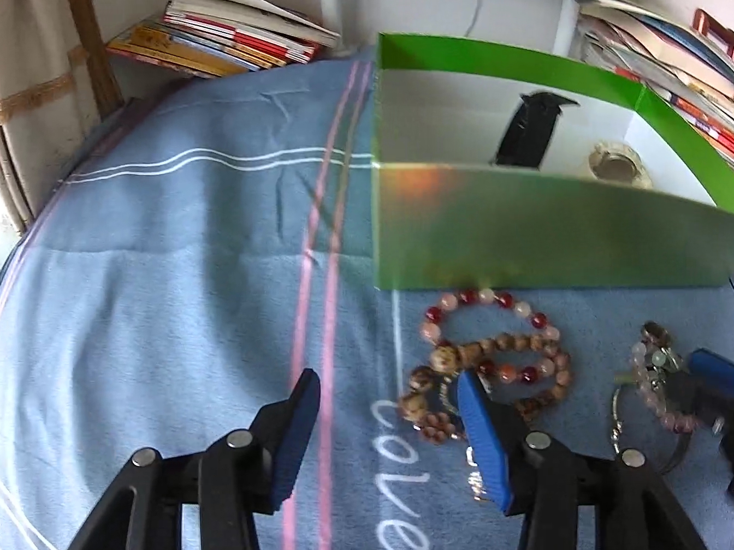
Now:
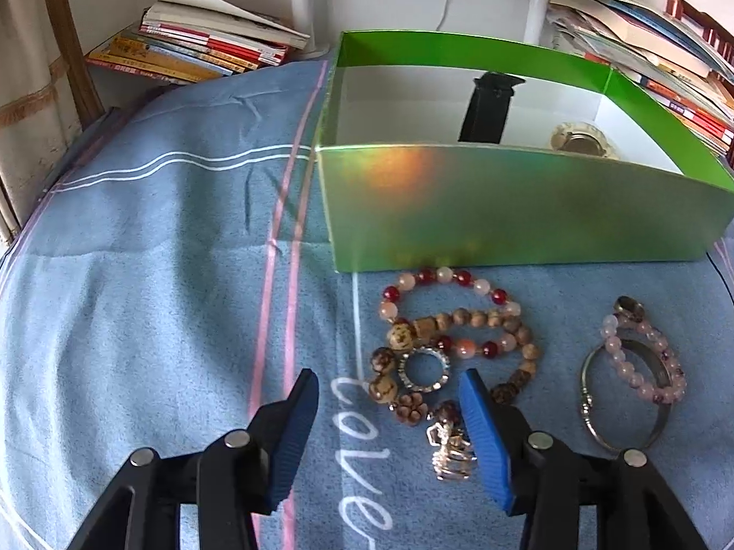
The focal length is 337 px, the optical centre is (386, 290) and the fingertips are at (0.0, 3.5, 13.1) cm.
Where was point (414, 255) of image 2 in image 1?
[455, 274]
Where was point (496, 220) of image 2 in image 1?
[536, 243]
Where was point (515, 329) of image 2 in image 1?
[554, 354]
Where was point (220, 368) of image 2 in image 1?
[254, 386]
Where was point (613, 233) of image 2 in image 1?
[643, 259]
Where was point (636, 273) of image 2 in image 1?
[664, 298]
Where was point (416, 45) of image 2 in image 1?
[455, 52]
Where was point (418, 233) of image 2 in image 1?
[459, 253]
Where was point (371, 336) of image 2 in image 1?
[412, 357]
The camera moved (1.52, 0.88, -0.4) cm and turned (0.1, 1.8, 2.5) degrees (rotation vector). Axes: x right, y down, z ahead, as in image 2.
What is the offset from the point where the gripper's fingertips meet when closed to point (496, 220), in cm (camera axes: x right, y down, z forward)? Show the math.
Same point in image 1: (536, 243)
Lens distortion: too large to triangulate
Estimated depth ≈ 14.1 cm
Right of the camera ≈ 4.9 cm
Down from the camera ≈ -3.1 cm
From the fingertips = (right, down, depth) − fingertips = (4.9, -3.1, 14.1) − (0.0, 3.5, 13.1) = (4.9, -6.6, 1.0) cm
Would closing now pinch that exact spot? no
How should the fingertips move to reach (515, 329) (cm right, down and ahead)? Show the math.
Same point in image 1: (554, 354)
Lens distortion: too large to triangulate
Estimated depth ≈ 15.0 cm
Right of the camera ≈ 6.1 cm
Down from the camera ≈ 1.8 cm
From the fingertips = (right, down, depth) − fingertips = (6.1, 1.8, 15.0) − (0.0, 3.5, 13.1) = (6.1, -1.7, 1.9) cm
Would closing now pinch that exact spot? no
